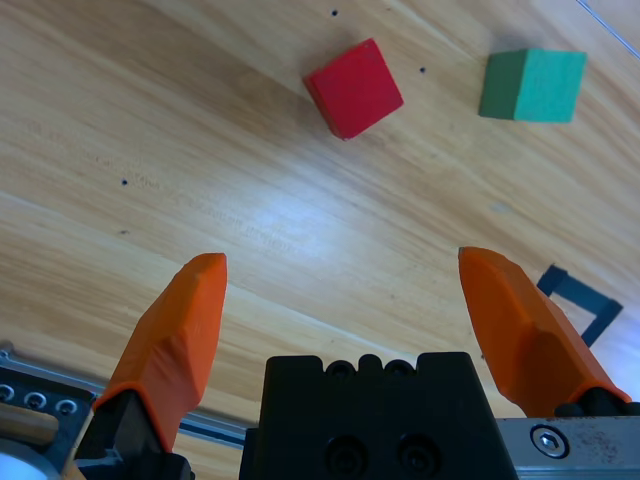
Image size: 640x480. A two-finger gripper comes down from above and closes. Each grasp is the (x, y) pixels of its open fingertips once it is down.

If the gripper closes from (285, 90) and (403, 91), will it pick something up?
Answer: Yes

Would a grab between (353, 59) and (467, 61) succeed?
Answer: No

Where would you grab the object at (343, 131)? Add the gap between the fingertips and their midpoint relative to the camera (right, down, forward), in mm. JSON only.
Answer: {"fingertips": [[303, 118], [390, 63]], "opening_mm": 63, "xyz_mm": [17, -94, 243]}

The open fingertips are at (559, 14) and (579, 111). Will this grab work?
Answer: No

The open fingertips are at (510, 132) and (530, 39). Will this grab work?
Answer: Yes

